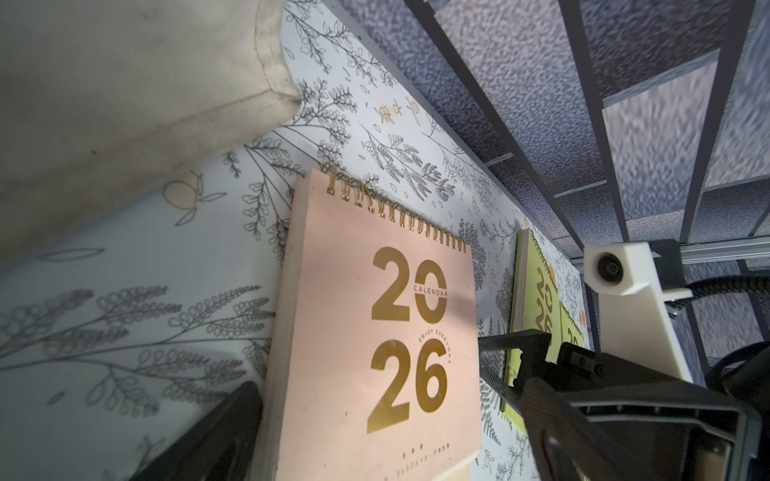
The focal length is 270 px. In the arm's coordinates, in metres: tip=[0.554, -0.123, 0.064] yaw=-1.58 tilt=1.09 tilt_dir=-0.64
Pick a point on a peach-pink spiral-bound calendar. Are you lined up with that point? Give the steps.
Peach-pink spiral-bound calendar: pixel (373, 411)
Going straight down, the gripper lands at: (347, 384)
Gap right in the image ≈ 0.015 m
Gap up in the image ≈ -0.012 m
Image right, in the arm's axes = (cos(yaw), sin(yaw)) = (cos(-1.58), sin(-1.58)) = (-0.009, -1.000)
Image up, in the arm's axes = (-sin(yaw), cos(yaw)) = (1.000, -0.009)
Move = gap right × image right + gap up × image up = 0.015 × (-0.009, -1.000) + (-0.012) × (1.000, -0.009) = (-0.012, -0.015) m
Target = tip + move = (0.554, -0.123) + (-0.012, -0.015) = (0.542, -0.138) m
Distance to move = √((-0.012)² + (-0.015)²) = 0.019 m
Lined up (within 0.02 m)? 0.019 < 0.02, so yes
